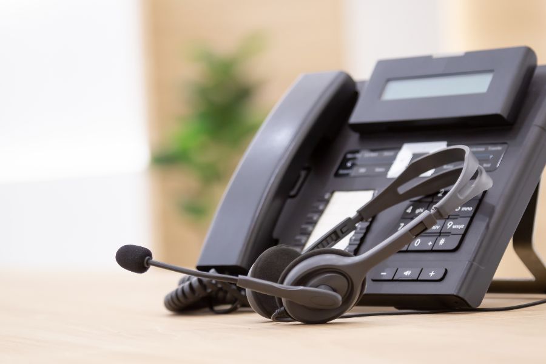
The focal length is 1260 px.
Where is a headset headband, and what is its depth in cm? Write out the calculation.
Location: (417, 190)
Endpoints: (306, 250), (478, 165)
Size in the image = √((478 - 306)² + (250 - 165)²) = 192 px
Actual size ≈ 14.8 cm
Depth = focal length · actual size / size in the image = 1260 · 14.8 / 192 = 97.1 cm
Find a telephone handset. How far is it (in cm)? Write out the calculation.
Location: (275, 168)
Endpoints: (209, 268), (335, 71)
Size in the image = √((335 - 209)² + (268 - 71)²) = 234 px
Actual size ≈ 20.3 cm
Depth = focal length · actual size / size in the image = 1260 · 20.3 / 234 = 109.3 cm
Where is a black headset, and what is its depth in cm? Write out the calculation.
Location: (331, 267)
Endpoints: (131, 270), (489, 179)
Size in the image = √((489 - 131)² + (270 - 179)²) = 369 px
Actual size ≈ 25.6 cm
Depth = focal length · actual size / size in the image = 1260 · 25.6 / 369 = 87.4 cm
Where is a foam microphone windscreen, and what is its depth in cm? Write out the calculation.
Location: (133, 258)
Endpoints: (116, 254), (150, 258)
Size in the image = √((150 - 116)² + (258 - 254)²) = 34 px
Actual size ≈ 2.4 cm
Depth = focal length · actual size / size in the image = 1260 · 2.4 / 34 = 88.9 cm
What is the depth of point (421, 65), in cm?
108.4
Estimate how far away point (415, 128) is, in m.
1.041
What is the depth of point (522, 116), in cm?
98.7
